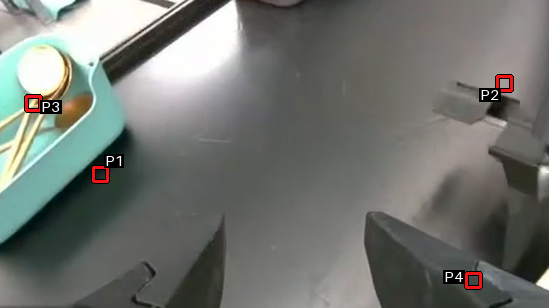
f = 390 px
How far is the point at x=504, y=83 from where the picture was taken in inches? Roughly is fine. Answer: 14 inches
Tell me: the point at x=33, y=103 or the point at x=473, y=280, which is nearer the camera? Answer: the point at x=473, y=280
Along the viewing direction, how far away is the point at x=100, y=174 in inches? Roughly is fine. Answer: 15 inches
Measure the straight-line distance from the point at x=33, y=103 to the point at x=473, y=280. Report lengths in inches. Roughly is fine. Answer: 17 inches
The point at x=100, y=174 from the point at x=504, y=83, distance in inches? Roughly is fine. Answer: 15 inches
